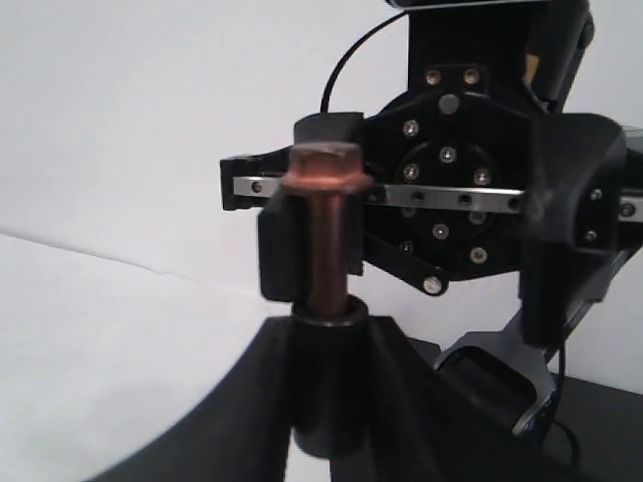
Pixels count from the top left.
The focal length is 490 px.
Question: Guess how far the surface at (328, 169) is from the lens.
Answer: About 0.097 m.

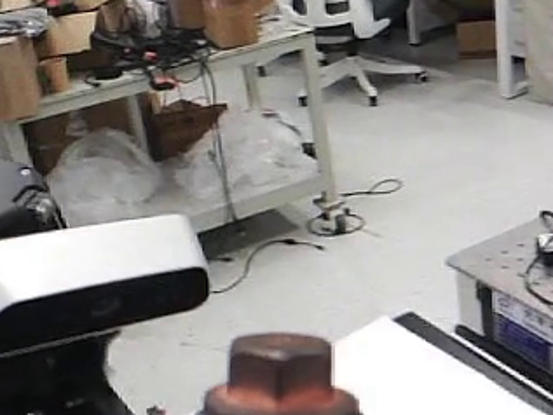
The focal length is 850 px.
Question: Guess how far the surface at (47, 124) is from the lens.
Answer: About 2.859 m.

